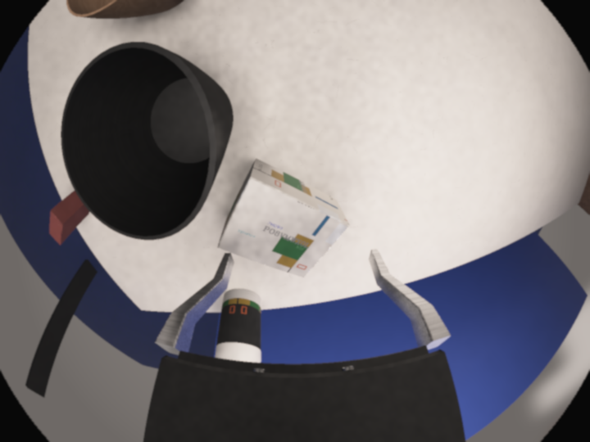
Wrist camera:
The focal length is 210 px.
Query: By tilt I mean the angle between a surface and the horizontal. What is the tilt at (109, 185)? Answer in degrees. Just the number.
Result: 84
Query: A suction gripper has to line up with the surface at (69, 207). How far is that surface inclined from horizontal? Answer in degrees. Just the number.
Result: 90
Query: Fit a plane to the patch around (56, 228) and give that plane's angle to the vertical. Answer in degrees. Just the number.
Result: 89
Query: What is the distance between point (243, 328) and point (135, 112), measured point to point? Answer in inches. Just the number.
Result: 8.8
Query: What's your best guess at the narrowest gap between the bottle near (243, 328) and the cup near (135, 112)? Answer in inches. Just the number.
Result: 5.9
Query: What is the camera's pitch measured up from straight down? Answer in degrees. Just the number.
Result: 35
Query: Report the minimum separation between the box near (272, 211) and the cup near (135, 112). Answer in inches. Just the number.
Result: 0.8
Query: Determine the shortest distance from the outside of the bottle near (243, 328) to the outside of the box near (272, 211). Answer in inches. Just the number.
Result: 3.5
